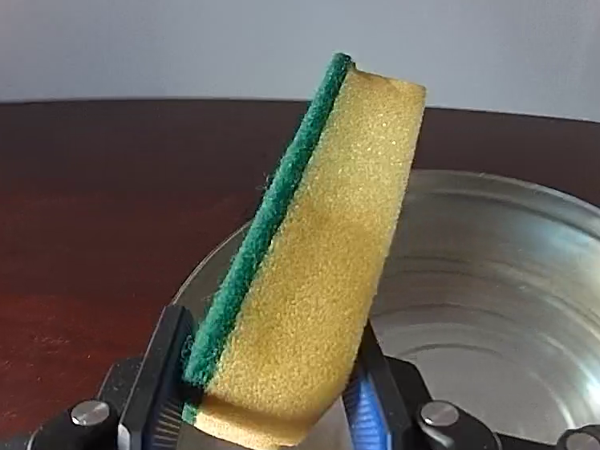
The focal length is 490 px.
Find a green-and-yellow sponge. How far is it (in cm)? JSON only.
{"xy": [275, 346], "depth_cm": 9.3}
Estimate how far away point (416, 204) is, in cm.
26.0
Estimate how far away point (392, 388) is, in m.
0.088
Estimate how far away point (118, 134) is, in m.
0.459
